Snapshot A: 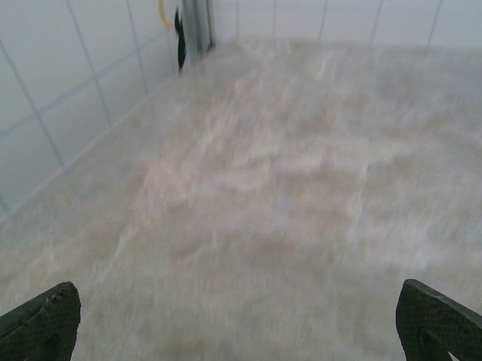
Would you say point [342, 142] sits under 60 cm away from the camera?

Yes.

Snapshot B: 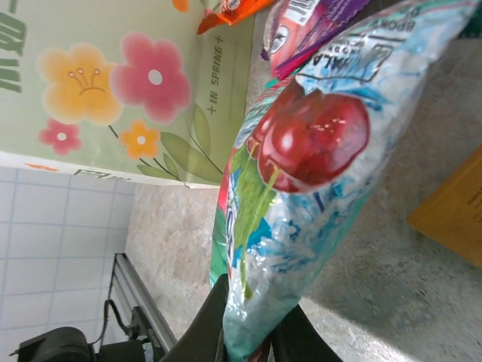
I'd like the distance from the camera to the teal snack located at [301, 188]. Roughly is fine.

About 6 cm.

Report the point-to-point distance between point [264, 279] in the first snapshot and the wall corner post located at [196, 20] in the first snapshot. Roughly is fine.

About 46 cm.

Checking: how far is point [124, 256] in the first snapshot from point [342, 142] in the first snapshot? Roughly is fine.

About 19 cm.

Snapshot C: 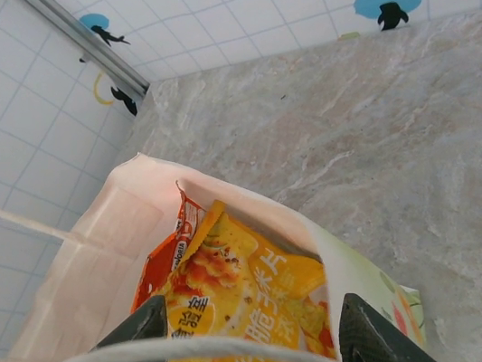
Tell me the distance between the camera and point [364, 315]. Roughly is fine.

About 8 cm.

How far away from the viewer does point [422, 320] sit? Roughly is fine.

About 31 cm.

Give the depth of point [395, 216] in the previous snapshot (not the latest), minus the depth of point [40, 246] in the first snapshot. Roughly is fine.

-5 cm.

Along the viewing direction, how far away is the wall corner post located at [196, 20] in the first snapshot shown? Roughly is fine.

About 52 cm.

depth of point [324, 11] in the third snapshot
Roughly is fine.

About 53 cm.

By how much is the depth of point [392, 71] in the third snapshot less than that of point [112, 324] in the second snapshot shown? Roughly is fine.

15 cm.

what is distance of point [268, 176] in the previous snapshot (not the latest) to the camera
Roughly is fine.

About 6 cm.

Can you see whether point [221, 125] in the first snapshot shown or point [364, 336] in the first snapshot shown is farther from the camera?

Point [221, 125] in the first snapshot shown.

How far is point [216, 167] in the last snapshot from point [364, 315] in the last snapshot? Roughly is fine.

About 49 cm.

